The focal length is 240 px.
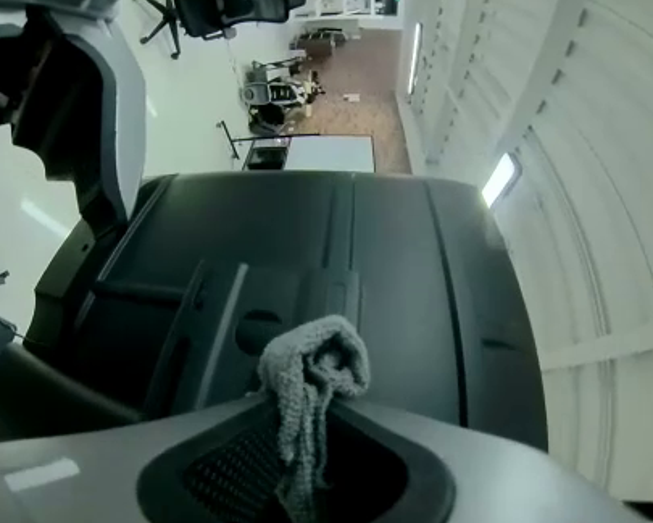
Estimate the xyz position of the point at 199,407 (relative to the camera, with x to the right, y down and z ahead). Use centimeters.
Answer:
(-6.8, 7.9, 10.9)

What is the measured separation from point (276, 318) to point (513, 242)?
7.823 ft

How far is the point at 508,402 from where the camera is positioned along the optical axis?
19.0 centimetres

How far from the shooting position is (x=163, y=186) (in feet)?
1.259

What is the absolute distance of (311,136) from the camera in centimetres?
259.1

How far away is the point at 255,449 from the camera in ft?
0.230

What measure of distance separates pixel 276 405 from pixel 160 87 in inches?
97.65

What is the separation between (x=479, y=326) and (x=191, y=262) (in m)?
0.344

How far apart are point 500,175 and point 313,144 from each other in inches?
71.87

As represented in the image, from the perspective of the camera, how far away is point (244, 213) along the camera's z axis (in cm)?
32.9

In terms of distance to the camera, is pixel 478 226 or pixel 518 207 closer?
pixel 478 226

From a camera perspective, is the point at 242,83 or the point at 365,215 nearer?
the point at 365,215

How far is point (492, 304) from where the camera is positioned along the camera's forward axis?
0.253 metres

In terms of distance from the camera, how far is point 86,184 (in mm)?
67

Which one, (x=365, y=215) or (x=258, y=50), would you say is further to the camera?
(x=258, y=50)

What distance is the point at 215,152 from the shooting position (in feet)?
8.082

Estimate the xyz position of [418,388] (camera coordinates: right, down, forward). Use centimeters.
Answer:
(8.3, 11.0, 19.4)
